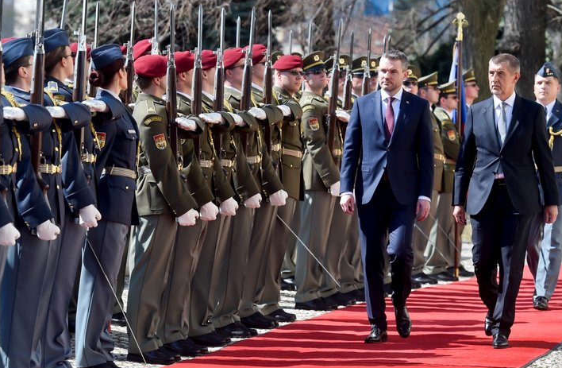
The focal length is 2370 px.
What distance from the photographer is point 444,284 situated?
877 inches

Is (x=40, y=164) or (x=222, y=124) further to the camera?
(x=222, y=124)

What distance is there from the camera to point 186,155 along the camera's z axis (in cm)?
1454

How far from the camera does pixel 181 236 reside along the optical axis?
573 inches

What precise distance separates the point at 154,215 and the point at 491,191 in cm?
234

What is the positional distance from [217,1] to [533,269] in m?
12.8

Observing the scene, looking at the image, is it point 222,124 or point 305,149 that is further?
point 305,149

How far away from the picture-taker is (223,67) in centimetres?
1555

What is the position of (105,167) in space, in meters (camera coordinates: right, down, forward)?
(-0.97, -0.09, 13.06)

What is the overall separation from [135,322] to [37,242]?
2.14m

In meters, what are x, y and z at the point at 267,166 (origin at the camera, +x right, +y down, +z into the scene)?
(-0.10, -0.12, 16.70)

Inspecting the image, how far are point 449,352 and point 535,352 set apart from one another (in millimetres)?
536

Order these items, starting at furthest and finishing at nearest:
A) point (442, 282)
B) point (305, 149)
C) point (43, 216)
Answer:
point (442, 282) > point (305, 149) > point (43, 216)

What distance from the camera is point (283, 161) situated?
17718 millimetres

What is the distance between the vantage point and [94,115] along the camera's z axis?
41.8 feet

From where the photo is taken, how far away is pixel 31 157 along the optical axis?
11553 mm

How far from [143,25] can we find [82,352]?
18.9m

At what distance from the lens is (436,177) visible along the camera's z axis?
75.5 ft

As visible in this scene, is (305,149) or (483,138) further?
(305,149)

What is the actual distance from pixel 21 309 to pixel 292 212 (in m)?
6.22

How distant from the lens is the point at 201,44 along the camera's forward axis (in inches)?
579

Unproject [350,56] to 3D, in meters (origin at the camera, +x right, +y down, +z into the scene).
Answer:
(0.61, -1.13, 20.90)

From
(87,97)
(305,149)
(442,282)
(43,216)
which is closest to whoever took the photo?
(43,216)
